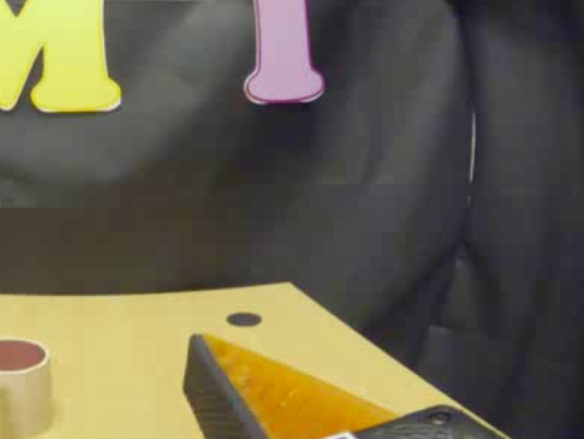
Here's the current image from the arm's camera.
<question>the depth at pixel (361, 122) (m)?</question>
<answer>approximately 0.885 meters</answer>
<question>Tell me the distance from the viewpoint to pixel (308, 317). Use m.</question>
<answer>approximately 0.754 meters</answer>
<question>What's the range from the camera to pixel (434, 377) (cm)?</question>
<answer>approximately 105.6 centimeters</answer>
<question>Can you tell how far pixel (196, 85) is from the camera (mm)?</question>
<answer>approximately 761 millimeters</answer>
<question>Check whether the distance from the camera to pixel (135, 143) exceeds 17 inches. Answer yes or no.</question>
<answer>yes</answer>
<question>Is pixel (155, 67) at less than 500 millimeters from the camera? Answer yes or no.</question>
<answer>no</answer>
